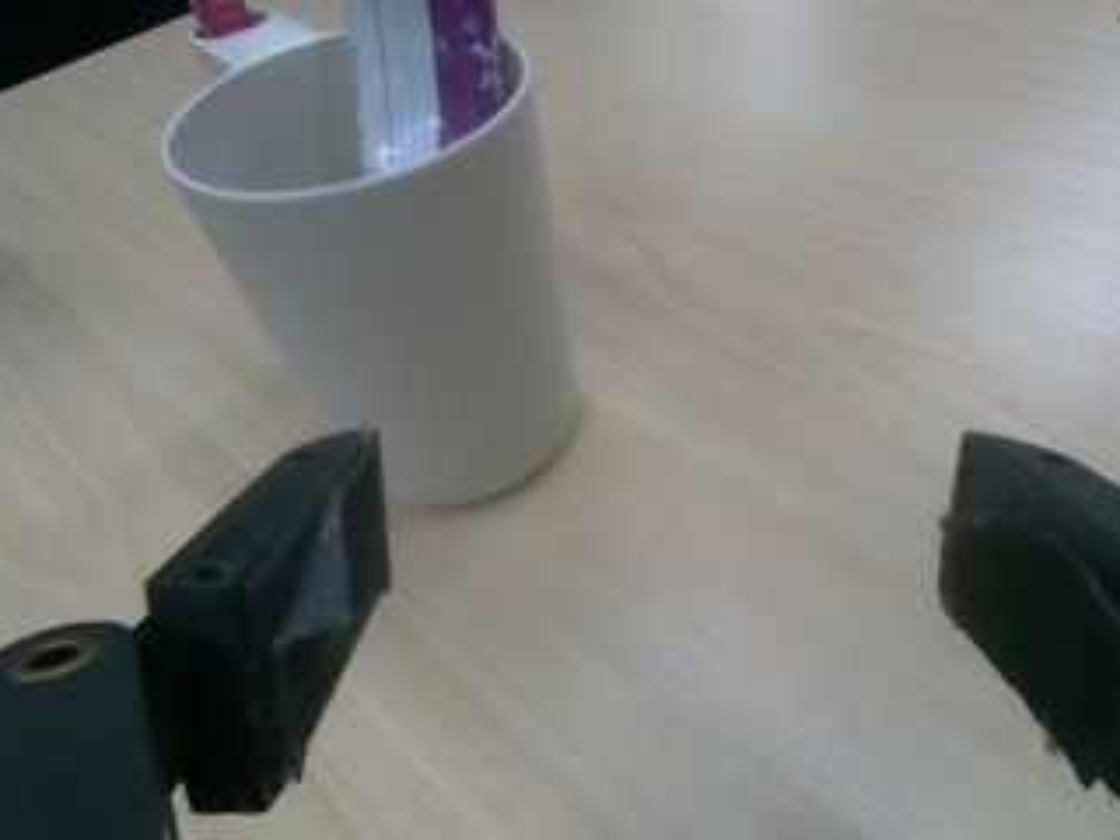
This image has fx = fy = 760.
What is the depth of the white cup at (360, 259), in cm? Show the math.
Actual span ~ 6.6 cm
Endpoints: (237, 278), (552, 232)
Span in pixels = sqrt((552 - 237)**2 + (278 - 232)**2) = 318 px
Distance = focal length * actual span / span in pixels = 760 * 6.6 / 318 = 15.8 cm
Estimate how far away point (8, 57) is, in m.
0.502
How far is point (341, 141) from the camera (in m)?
0.185
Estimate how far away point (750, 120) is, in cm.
30.7
